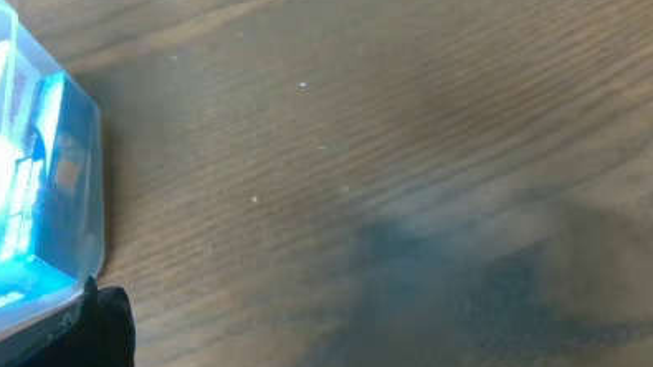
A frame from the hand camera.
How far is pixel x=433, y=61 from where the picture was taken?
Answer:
24.9 cm
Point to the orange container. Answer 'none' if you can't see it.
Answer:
none
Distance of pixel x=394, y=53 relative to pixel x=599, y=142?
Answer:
10.5 cm
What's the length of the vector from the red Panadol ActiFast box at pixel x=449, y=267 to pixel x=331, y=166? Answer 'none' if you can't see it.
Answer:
none
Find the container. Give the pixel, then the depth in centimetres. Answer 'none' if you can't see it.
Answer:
x=57, y=177, 23.8 cm
